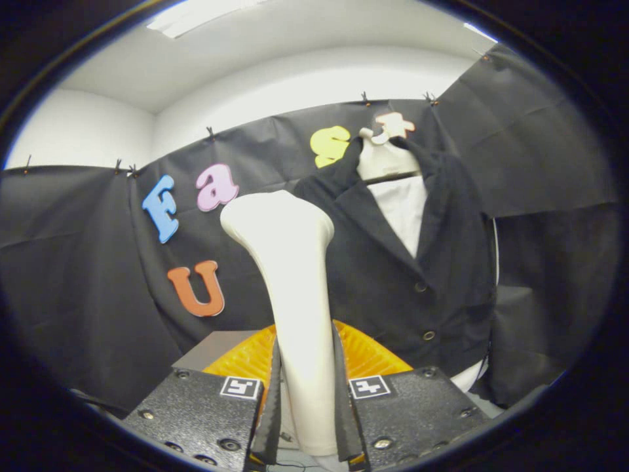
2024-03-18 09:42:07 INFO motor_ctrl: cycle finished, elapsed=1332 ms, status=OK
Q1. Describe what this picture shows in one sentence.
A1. A gripper holds a smooth white object with a wide, rounded top in front of a dark jacket on a hanger and colorful letters on black cloth.

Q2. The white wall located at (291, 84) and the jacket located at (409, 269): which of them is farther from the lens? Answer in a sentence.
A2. Of the white wall located at (291, 84) and the jacket located at (409, 269), the camera is farther from the white wall.

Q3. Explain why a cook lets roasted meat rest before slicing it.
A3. Resting helps the meat hold on to its juices when it is cut.

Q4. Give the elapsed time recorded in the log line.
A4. 1332 ms

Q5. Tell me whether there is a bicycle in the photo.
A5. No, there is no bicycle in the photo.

